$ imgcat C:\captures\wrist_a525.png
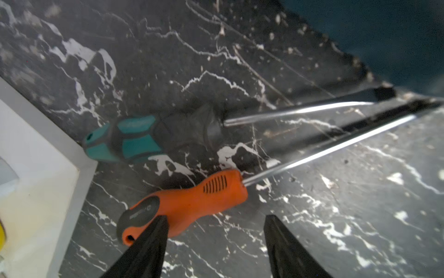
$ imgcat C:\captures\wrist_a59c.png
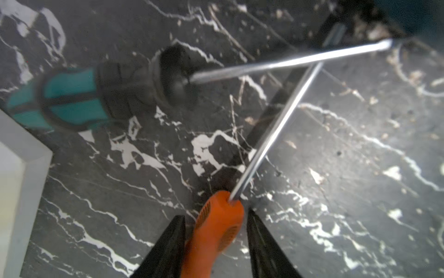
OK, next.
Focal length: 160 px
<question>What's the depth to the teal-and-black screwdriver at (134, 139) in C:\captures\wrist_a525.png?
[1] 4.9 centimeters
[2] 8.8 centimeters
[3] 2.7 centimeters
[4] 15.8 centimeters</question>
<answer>[2] 8.8 centimeters</answer>
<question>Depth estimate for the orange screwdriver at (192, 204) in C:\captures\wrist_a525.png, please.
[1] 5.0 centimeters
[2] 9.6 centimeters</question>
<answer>[2] 9.6 centimeters</answer>
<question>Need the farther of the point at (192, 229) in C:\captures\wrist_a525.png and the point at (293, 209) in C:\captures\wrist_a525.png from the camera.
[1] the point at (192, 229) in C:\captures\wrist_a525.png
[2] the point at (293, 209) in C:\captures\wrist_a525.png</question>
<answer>[1] the point at (192, 229) in C:\captures\wrist_a525.png</answer>
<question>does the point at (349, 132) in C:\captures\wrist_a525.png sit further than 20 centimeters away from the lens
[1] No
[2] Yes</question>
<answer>[1] No</answer>
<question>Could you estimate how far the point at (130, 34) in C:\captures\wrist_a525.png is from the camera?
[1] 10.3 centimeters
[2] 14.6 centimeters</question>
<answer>[1] 10.3 centimeters</answer>
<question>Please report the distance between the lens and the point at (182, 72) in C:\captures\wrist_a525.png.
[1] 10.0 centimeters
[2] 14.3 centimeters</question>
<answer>[1] 10.0 centimeters</answer>
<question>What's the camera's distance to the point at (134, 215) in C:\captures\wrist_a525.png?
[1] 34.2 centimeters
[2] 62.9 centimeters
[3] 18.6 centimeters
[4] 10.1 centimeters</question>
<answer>[4] 10.1 centimeters</answer>
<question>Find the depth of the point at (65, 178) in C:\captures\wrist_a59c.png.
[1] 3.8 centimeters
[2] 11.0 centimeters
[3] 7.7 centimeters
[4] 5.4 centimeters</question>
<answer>[2] 11.0 centimeters</answer>
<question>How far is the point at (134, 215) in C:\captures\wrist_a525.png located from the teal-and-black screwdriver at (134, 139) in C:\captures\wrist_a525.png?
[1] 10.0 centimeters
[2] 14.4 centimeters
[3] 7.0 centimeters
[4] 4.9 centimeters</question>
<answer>[4] 4.9 centimeters</answer>
